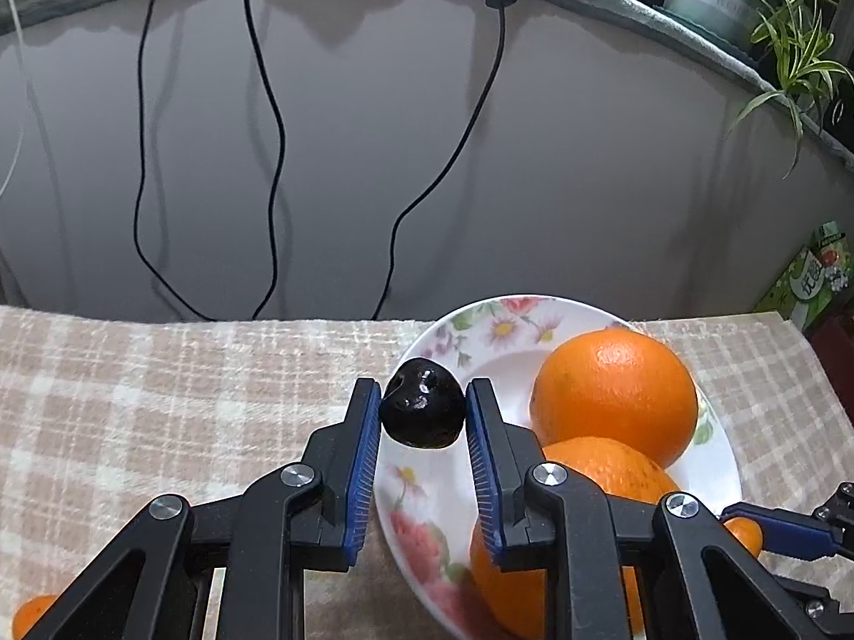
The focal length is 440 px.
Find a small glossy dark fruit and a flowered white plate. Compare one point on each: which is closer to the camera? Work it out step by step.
Small glossy dark fruit: at (422, 404), depth ~ 10.9 cm
Flowered white plate: at (501, 340), depth ~ 20.4 cm
Comparison: 10.9 < 20.4
Closer to the camera: small glossy dark fruit
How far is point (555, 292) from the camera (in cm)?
51.9
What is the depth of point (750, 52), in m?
0.350
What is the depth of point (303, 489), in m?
0.074
